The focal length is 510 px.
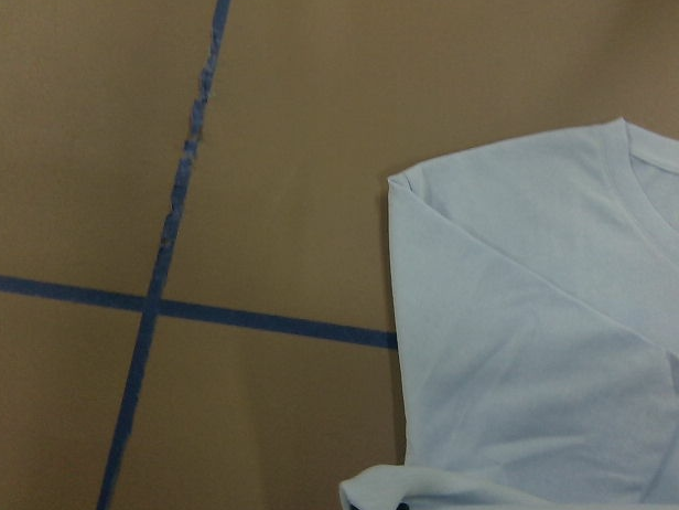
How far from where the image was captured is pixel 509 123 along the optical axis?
0.358m

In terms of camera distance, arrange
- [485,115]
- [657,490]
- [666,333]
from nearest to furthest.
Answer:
[657,490], [666,333], [485,115]

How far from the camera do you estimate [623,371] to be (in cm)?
31.0

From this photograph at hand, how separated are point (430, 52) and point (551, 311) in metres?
0.202

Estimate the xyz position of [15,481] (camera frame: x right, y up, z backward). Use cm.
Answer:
(-18.7, -13.1, -29.6)

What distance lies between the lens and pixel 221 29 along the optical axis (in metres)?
0.378

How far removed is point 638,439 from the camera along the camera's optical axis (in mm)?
300

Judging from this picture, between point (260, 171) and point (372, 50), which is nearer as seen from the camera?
point (260, 171)

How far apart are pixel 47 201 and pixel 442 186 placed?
26.3 cm

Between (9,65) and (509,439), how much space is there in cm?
42.3

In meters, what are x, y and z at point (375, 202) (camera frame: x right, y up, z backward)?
(0.024, 0.035, -0.342)

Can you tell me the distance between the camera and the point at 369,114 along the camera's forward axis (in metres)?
0.360

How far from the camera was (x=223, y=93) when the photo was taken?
1.194ft

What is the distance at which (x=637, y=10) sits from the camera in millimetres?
383

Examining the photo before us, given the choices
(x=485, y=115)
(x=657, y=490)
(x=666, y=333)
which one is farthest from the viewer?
(x=485, y=115)

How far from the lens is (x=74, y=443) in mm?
302

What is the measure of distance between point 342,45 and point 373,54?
2.4 cm

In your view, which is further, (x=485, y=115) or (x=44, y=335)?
(x=485, y=115)

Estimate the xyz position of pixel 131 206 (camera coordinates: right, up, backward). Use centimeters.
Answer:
(-13.7, 3.2, -34.1)

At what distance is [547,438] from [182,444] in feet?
0.705

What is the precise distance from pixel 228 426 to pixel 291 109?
21.3cm

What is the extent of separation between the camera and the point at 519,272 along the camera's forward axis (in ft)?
1.069

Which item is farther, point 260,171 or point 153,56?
point 153,56
